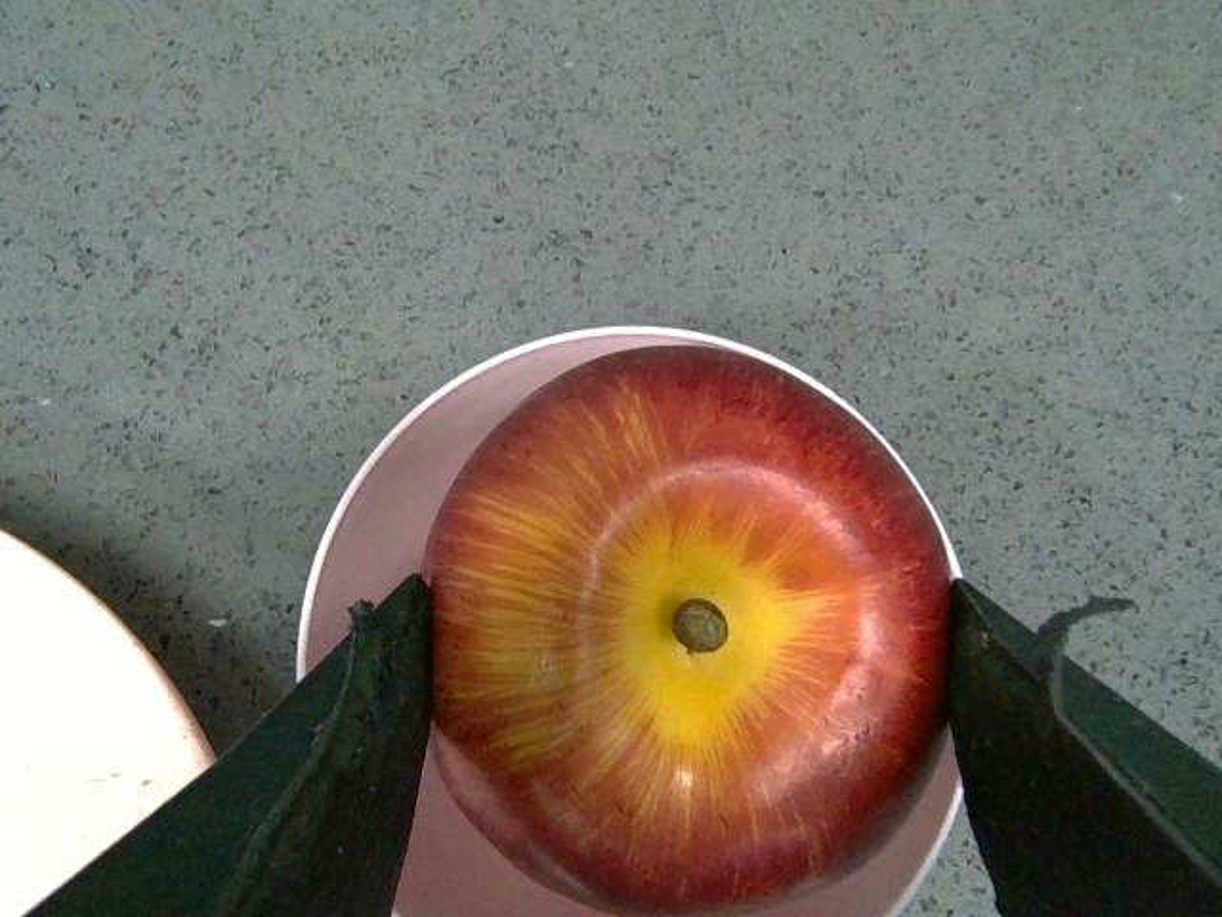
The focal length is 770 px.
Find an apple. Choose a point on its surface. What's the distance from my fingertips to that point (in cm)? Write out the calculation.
Where the fingertips would meet: at (687, 608), depth ≈ 10.2 cm
Apple: at (690, 572), depth ≈ 9.1 cm
Ahead = object depth − fingertip depth = 9.1 − 10.2 = -1.1 cm
Right of the fingertips ≈ -0.1 cm
Down from the fingertips ≈ -0.6 cm
Distance = √(ahead² + right² + down²) = √((-1.1)² + (-0.1)² + (-0.6)²) = 1.3 cm
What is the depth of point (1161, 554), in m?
0.198
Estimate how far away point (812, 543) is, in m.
0.092
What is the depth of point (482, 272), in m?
0.204
